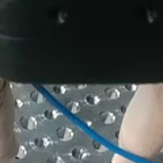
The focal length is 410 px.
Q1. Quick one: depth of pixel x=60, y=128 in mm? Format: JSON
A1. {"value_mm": 218}

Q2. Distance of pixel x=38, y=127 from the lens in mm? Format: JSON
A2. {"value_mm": 215}

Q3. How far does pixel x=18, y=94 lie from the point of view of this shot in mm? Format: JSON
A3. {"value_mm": 228}

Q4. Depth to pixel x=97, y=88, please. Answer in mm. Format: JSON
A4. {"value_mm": 244}

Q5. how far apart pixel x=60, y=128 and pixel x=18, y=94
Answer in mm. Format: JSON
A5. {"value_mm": 31}

